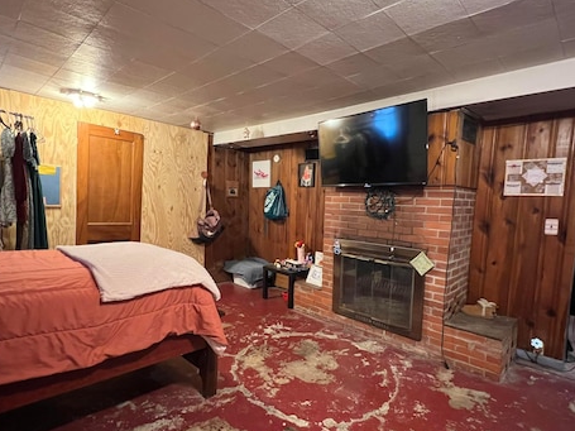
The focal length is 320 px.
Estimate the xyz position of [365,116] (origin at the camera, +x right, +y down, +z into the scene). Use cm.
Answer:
(75, -94, 309)

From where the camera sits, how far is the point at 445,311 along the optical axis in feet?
9.17

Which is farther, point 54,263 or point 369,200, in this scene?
point 369,200

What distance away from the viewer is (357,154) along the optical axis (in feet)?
10.6

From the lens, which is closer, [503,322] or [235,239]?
[503,322]

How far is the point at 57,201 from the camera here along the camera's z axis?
142 inches

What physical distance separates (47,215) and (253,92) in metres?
2.69

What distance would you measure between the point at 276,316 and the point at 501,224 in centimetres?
248

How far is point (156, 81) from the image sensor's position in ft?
9.67

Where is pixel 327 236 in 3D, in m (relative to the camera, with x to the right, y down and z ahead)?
(0.47, 0.26, 3.74)

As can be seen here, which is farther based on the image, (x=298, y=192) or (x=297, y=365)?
(x=298, y=192)

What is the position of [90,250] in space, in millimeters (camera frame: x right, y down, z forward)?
(-1426, 260, 2267)

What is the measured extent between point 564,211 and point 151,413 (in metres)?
3.49

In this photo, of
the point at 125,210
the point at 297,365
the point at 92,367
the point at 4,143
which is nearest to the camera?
the point at 92,367

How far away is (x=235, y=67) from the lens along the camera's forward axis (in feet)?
8.52

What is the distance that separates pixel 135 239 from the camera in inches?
167

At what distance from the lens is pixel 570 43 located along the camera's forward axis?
204 cm

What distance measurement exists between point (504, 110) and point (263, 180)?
3.39 metres

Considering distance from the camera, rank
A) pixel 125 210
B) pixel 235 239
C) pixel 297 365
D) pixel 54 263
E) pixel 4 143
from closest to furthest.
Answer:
pixel 54 263, pixel 297 365, pixel 4 143, pixel 125 210, pixel 235 239

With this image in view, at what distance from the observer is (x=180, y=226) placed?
4.72 metres

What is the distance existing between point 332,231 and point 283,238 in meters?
1.46

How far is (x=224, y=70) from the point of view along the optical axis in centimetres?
265

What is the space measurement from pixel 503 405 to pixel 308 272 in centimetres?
232
